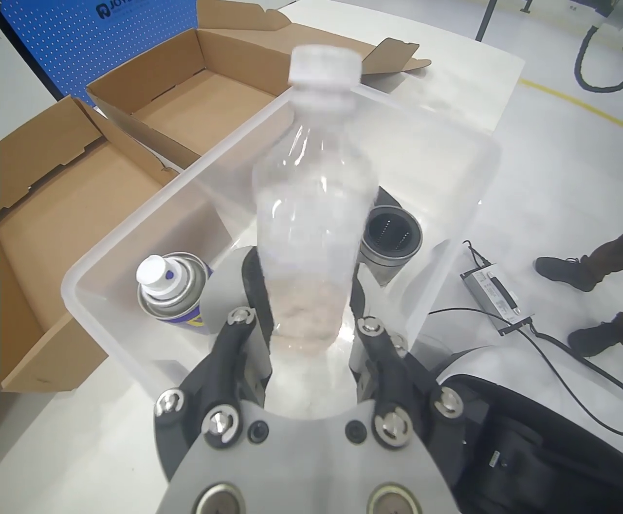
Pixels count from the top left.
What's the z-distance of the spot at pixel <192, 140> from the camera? The camera is 13.3 inches from the spot at pixel <192, 140>.
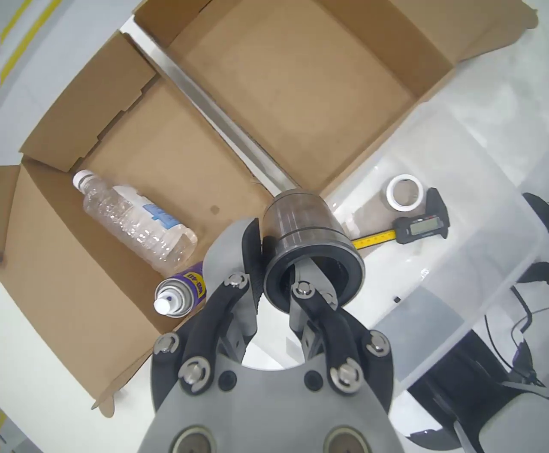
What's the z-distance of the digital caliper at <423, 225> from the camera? The camera is 10.6 inches from the digital caliper at <423, 225>.
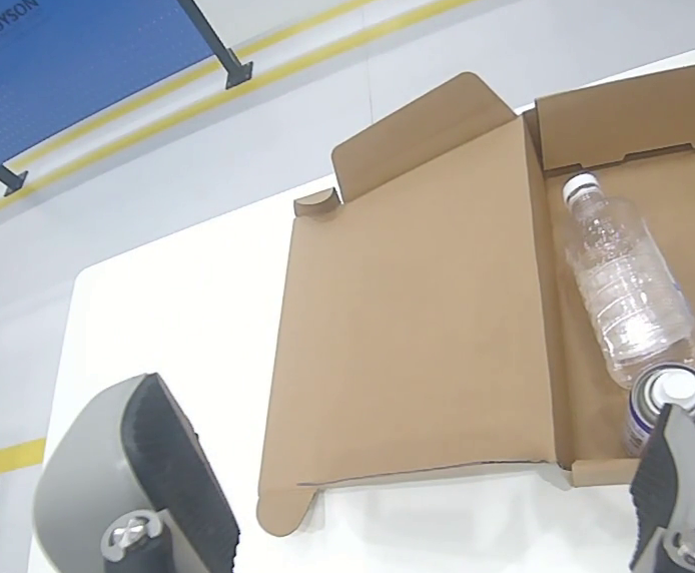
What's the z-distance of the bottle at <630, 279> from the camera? The camera is 12.7 inches from the bottle at <630, 279>.
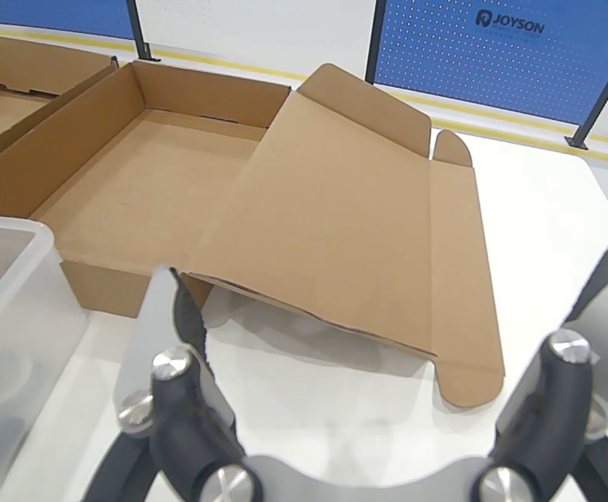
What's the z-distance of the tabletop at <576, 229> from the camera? The camera is 16.3 inches from the tabletop at <576, 229>.
